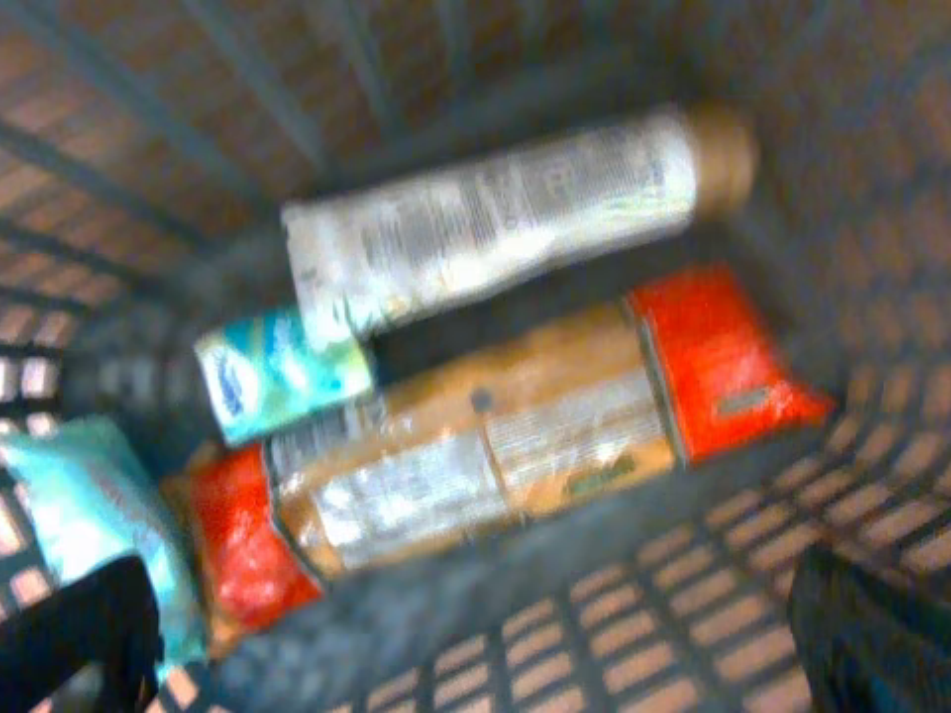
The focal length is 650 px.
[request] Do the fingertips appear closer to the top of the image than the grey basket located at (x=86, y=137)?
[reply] No.
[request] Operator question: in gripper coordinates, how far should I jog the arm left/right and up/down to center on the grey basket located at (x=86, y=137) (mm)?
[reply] The gripper should go 127 millimetres left and 45 millimetres up.
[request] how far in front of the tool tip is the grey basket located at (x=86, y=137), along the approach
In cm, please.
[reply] Approx. 14.7 centimetres.
